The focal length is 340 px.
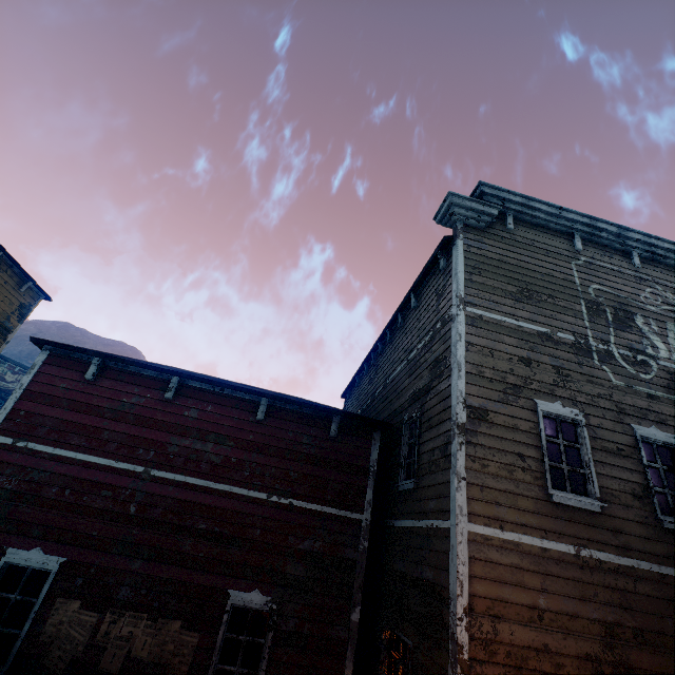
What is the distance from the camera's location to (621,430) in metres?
6.31

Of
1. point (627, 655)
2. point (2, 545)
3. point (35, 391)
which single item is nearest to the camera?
point (627, 655)

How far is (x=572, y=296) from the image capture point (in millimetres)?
7820

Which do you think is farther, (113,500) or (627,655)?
(113,500)

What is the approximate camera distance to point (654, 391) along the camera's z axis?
6922 millimetres

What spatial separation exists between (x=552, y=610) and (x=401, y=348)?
258 inches

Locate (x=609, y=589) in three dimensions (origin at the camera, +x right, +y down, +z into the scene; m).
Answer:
(4.00, 3.70, 4.96)

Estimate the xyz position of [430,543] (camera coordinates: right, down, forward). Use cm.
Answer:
(153, 339, 555)

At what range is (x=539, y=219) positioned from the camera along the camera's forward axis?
28.8 ft

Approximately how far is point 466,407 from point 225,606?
18.9 feet

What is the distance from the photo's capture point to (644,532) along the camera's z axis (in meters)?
5.48

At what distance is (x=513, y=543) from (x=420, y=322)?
17.6 ft

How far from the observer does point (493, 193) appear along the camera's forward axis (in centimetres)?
860

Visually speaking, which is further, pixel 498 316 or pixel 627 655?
pixel 498 316

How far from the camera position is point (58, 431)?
7035 millimetres

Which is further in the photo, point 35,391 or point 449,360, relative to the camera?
point 35,391

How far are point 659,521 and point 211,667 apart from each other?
797 cm

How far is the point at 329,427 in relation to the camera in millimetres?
8188

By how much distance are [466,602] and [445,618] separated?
1.39ft

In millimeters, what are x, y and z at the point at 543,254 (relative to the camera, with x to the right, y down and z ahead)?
(5088, -2043, 8328)

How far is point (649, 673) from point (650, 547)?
5.35 ft

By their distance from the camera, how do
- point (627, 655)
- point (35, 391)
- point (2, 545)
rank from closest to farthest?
point (627, 655) < point (2, 545) < point (35, 391)

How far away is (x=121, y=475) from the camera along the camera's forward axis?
689cm
